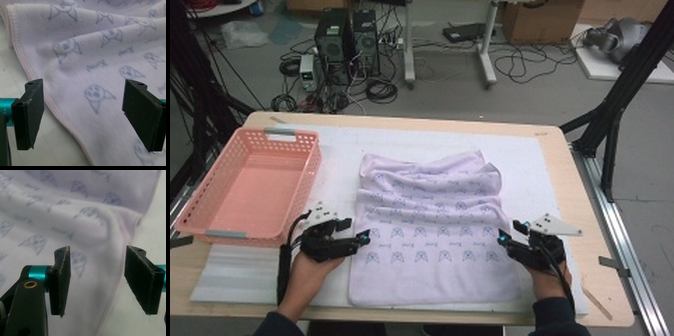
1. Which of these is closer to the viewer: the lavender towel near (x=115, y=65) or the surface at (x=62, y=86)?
The surface at (x=62, y=86).
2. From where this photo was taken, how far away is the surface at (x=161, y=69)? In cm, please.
19.9 centimeters.
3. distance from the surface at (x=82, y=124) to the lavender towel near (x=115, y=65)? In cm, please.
8.5 centimeters.
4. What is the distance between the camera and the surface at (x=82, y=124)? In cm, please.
12.2 centimeters.
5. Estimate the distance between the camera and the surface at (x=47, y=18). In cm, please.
14.9 centimeters.
